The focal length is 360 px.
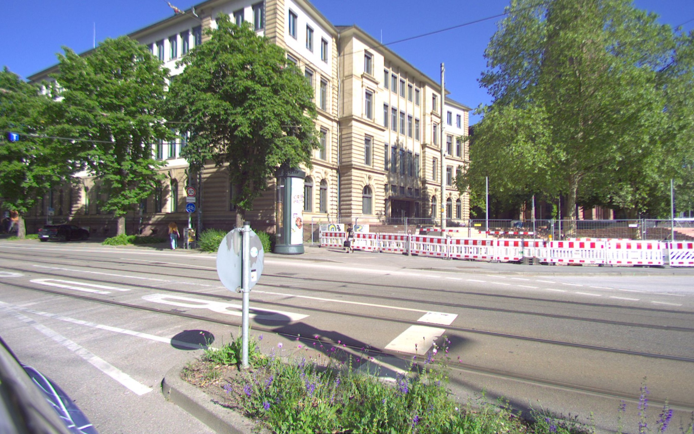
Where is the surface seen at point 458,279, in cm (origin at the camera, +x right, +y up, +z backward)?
(344, -181, -1063)

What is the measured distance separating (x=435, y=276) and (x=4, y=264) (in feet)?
53.3

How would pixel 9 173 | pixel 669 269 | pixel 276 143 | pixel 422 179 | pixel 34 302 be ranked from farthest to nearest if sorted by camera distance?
pixel 422 179
pixel 9 173
pixel 276 143
pixel 669 269
pixel 34 302

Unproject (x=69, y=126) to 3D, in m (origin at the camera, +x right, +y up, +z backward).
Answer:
(-18.59, 5.96, -24.67)

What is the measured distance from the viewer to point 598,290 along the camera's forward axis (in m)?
8.73

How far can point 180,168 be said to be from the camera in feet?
105

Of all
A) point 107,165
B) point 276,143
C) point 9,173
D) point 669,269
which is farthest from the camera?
point 9,173

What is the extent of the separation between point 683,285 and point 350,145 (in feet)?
87.2

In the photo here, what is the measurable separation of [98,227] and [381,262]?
34.5 m

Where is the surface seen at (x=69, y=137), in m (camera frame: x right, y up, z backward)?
(-18.24, 5.10, -24.16)

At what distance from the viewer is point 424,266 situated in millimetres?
14268

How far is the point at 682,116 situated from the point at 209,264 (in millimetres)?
34153

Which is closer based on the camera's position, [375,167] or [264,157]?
[264,157]

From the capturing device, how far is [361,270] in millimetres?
12779

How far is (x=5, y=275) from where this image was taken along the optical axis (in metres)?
10.9

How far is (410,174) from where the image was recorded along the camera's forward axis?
43.6 metres

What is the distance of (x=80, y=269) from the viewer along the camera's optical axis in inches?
485

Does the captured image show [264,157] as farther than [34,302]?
Yes

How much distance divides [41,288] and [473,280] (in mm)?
11197

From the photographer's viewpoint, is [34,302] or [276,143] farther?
[276,143]

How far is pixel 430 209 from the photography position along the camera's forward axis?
4576cm

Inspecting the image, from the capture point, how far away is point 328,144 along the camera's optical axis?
33.6 m

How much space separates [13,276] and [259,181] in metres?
11.6
